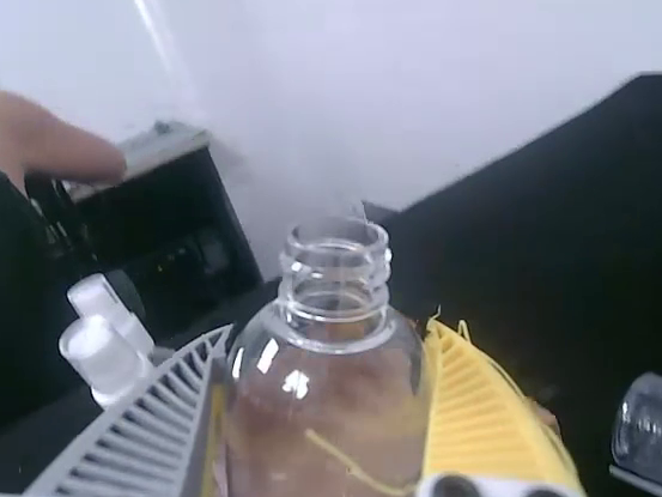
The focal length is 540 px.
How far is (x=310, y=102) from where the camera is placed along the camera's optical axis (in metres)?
1.293

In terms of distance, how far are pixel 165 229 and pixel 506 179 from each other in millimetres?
1043

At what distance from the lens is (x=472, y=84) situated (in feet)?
3.031

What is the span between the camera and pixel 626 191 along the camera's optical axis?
48.3 cm

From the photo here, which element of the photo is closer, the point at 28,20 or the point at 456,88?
the point at 456,88

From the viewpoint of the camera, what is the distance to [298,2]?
1.144 metres

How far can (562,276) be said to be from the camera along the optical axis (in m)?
0.402

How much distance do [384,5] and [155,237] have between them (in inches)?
31.45

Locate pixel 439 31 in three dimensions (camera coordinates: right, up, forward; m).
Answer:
(0.183, 0.365, 0.916)

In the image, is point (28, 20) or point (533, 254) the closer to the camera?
point (533, 254)

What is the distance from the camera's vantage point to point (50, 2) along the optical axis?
4.826 ft

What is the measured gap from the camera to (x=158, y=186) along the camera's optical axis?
4.531 feet

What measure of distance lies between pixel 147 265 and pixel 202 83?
56.6 cm

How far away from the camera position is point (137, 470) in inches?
3.26

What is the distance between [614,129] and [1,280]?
66.2 cm

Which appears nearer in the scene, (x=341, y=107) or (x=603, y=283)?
(x=603, y=283)

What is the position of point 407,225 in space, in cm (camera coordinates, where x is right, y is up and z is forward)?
(7.5, 2.2, 53.1)
